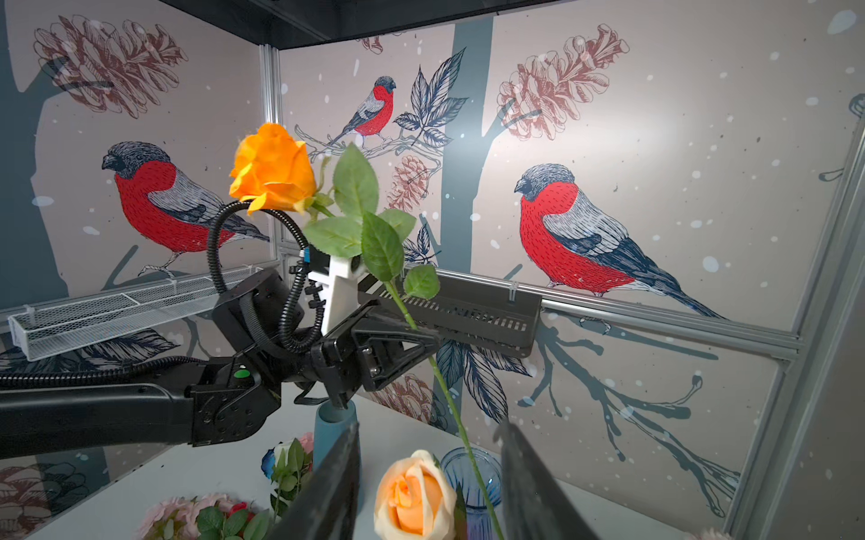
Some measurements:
<question>What is the fingertip distance to the peach rose @ (416, 499)?
Options: 8.5 cm | 12.5 cm</question>
<answer>12.5 cm</answer>
